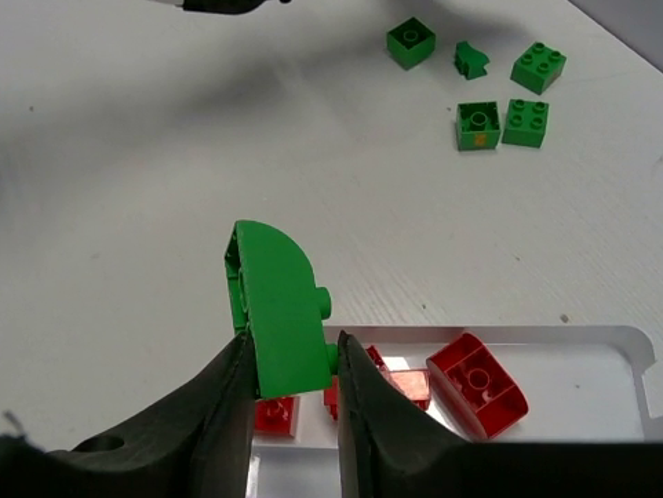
The green four-stud lego at pixel [478, 130] measures 0.04 m across.
The real width of the green brick at pixel [536, 71] is roughly 0.04 m.
In the comparison between the white tray and the green four-stud lego at pixel [478, 130], the closer to the camera is the white tray.
From the viewpoint of this photo, the green brick at pixel [536, 71] is 0.45 m away.
